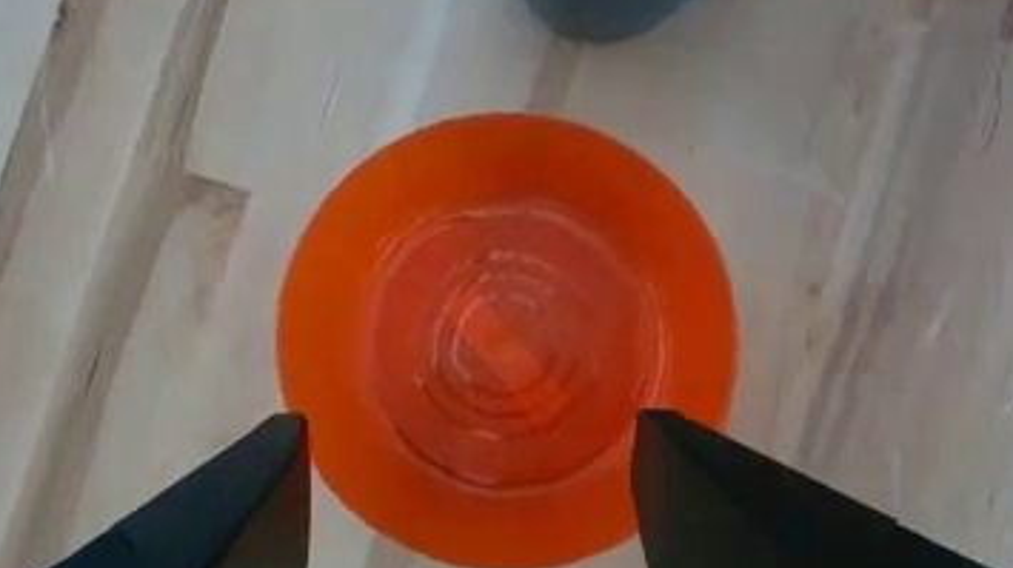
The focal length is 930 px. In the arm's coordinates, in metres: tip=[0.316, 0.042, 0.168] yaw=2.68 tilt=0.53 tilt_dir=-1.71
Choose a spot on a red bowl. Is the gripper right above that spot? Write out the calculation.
Red bowl: pixel (506, 338)
Going straight down, the gripper lands at: (513, 456)
Error right in the image ≈ -0.002 m
Error up in the image ≈ 0.036 m
Image right, in the arm's axes = (cos(yaw), sin(yaw)) = (cos(2.68), sin(2.68)) = (-0.895, 0.445)
Image up, in the arm's axes = (-sin(yaw), cos(yaw)) = (-0.445, -0.895)
Move = error right · image right + error up · image up = -0.002 · (-0.895, 0.445) + 0.036 · (-0.445, -0.895) = (-0.014, -0.033) m
Target = tip + move = (0.316, 0.042) + (-0.014, -0.033) = (0.302, 0.009) m
Distance to move = √((-0.014)² + (-0.033)²) = 0.036 m
Lined up (within 0.02 m)? 0.036 ≥ 0.02, so no
